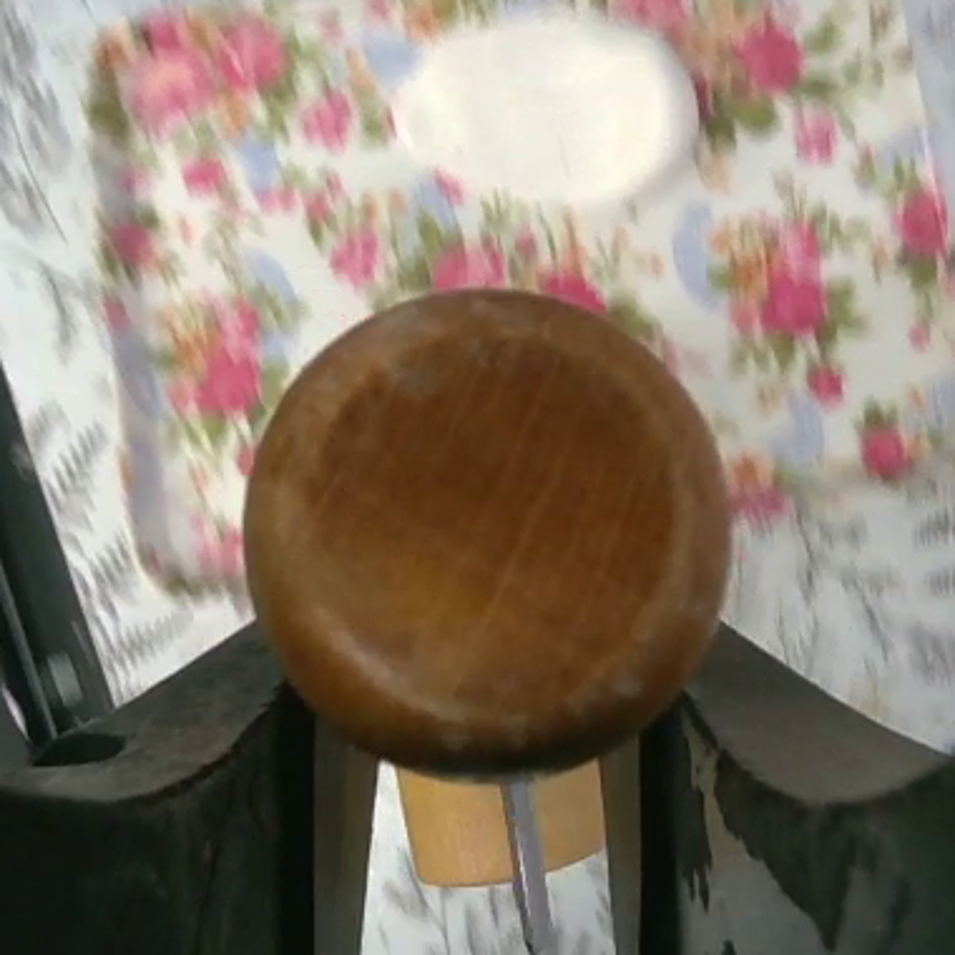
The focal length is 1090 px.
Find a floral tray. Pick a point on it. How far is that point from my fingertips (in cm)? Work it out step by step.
Where the fingertips would meet: at (489, 541), depth: about 14.9 cm
Floral tray: at (770, 267), depth: about 38.7 cm
Ahead = object depth - fingertip depth = 38.7 - 14.9 = 23.8 cm
Right of the fingertips: about 9.9 cm
Down from the fingertips: about -6.8 cm
Total distance = sqrt(ahead^2 + right^2 + down^2) = sqrt(23.8^2 + 9.9^2 + (-6.8)^2) = 26.7 cm
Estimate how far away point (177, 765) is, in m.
0.07
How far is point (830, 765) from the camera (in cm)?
7.0
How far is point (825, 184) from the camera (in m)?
0.39
